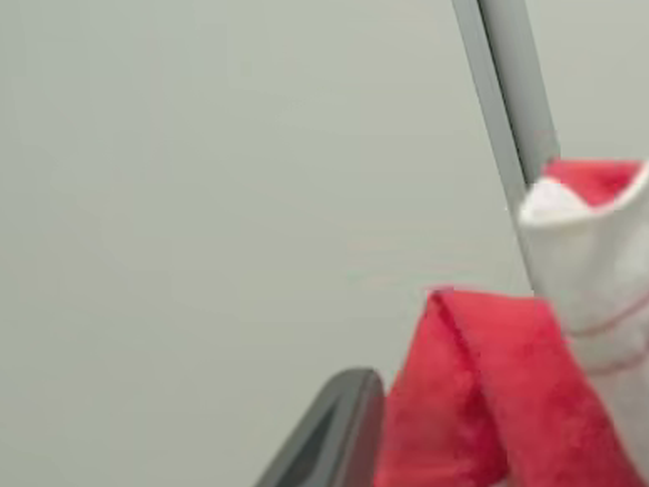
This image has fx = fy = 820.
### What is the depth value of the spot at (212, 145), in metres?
0.637

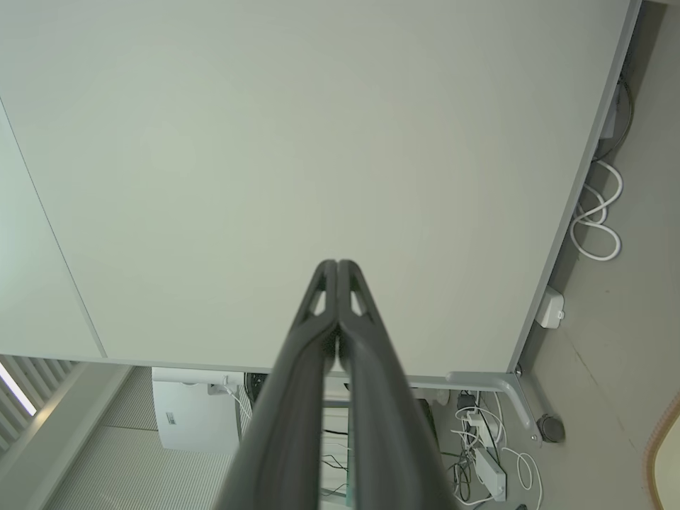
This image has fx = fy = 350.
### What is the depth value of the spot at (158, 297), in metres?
0.885

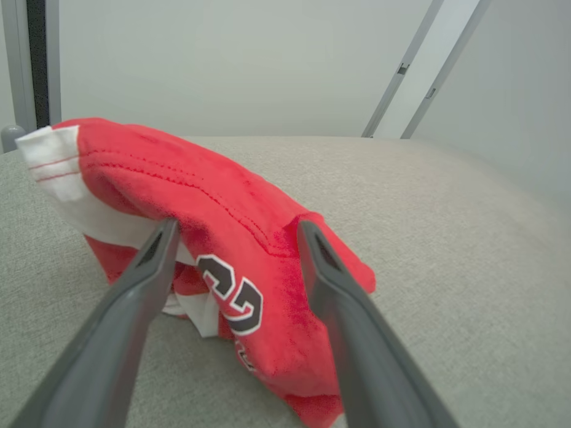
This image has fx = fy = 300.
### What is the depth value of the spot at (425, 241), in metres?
0.335

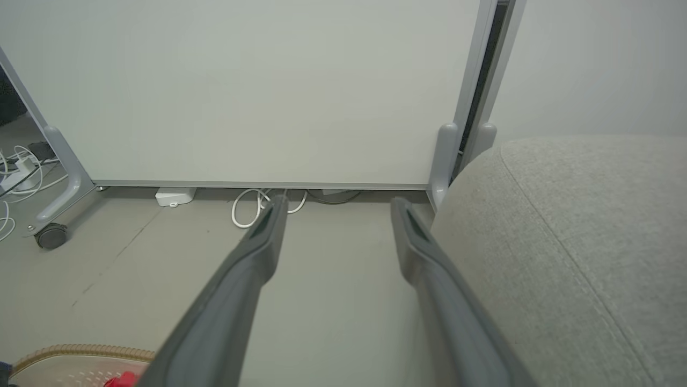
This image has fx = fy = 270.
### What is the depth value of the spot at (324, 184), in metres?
0.670

